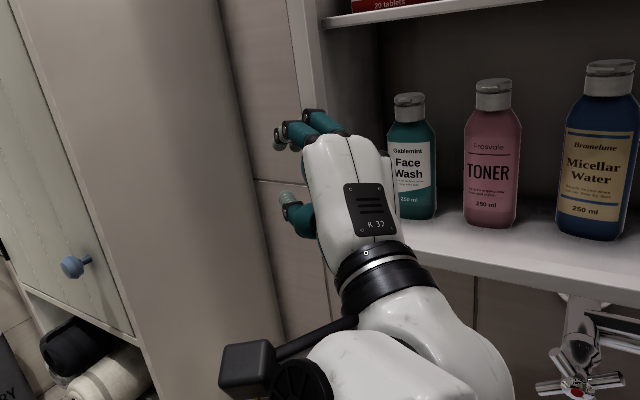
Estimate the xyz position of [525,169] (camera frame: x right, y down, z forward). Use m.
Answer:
(0.236, -0.035, 0.469)

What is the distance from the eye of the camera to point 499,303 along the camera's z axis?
56.2 cm

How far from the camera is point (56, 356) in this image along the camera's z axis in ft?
2.25

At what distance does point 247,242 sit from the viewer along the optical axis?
0.73 m

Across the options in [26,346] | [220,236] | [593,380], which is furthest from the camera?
[26,346]

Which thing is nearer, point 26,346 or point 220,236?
point 220,236

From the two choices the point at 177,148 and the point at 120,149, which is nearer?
the point at 120,149

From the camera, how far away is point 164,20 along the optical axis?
0.54 m

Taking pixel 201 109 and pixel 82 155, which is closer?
pixel 82 155

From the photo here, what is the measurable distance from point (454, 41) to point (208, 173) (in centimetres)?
39.3

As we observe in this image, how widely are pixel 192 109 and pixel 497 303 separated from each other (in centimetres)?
51.2

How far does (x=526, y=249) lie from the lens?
1.268 ft

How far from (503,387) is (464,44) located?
365 mm

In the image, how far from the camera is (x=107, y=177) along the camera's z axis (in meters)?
0.50

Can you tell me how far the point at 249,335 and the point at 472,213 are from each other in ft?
1.64

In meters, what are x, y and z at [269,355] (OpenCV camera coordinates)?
(-0.026, 0.079, 0.207)

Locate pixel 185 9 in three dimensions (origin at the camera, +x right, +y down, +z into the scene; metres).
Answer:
(-0.187, -0.264, 0.567)

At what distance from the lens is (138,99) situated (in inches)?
20.61

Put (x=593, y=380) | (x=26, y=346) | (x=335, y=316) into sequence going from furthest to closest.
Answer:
(x=26, y=346)
(x=335, y=316)
(x=593, y=380)

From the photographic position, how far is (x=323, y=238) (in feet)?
0.92

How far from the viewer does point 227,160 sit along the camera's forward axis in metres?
0.67

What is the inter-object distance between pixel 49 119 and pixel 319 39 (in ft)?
1.04

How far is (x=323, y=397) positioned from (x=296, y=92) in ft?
1.65
